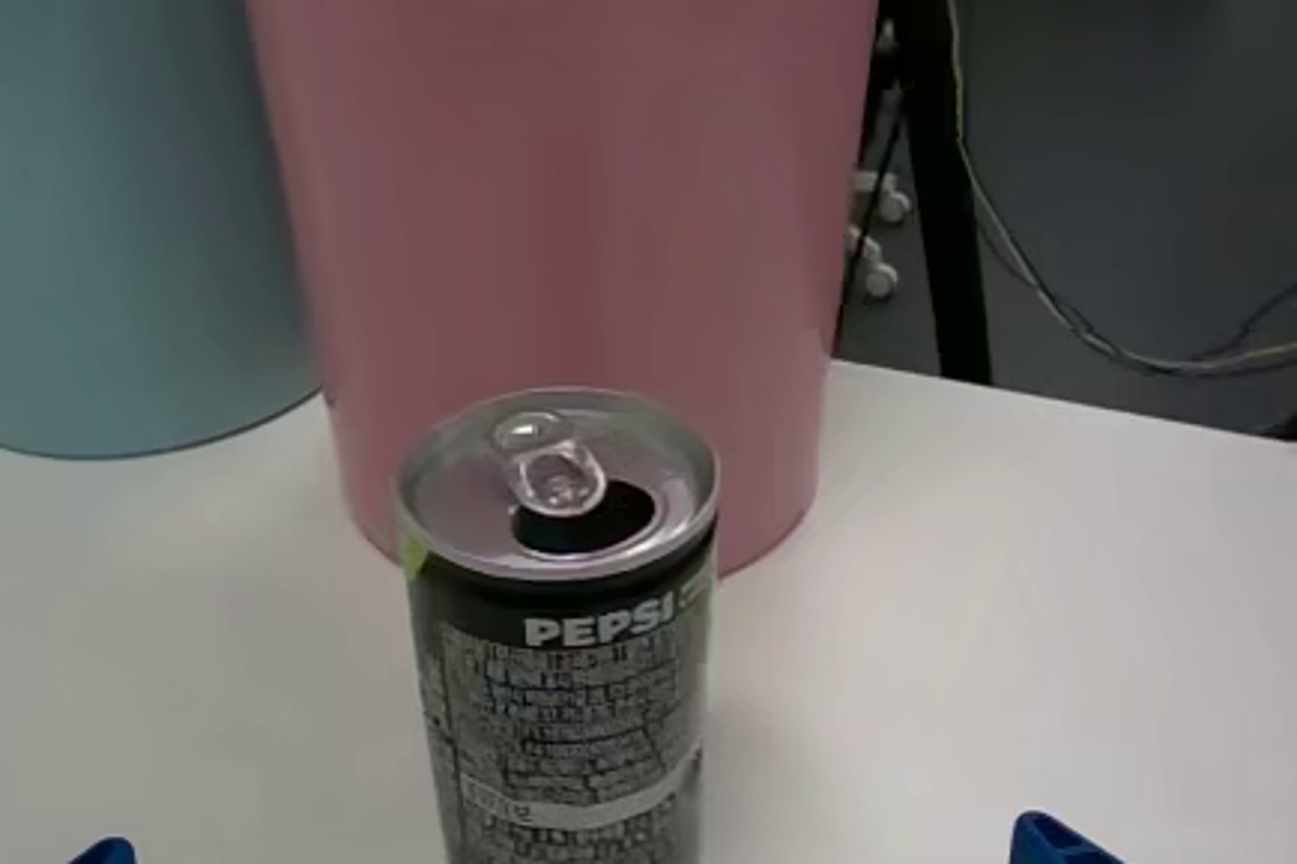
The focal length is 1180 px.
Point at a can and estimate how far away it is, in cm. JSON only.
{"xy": [563, 590], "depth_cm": 16.9}
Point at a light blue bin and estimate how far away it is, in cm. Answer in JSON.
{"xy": [70, 156], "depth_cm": 32.6}
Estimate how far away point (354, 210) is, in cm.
26.6
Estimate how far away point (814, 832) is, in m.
0.255
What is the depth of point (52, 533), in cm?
35.5
